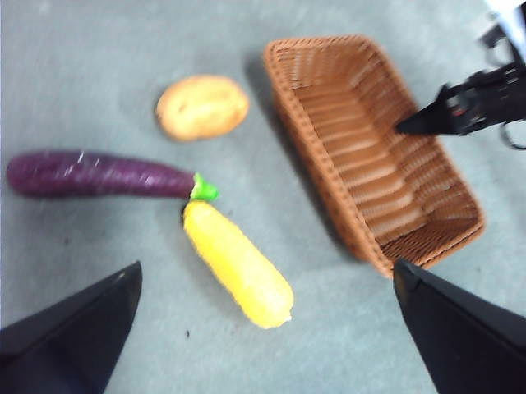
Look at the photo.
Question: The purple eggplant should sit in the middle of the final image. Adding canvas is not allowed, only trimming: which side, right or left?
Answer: right

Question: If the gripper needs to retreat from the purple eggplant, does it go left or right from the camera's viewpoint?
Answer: right

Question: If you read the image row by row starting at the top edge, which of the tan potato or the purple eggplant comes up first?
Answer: the tan potato

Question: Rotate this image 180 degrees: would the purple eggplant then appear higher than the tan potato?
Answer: yes

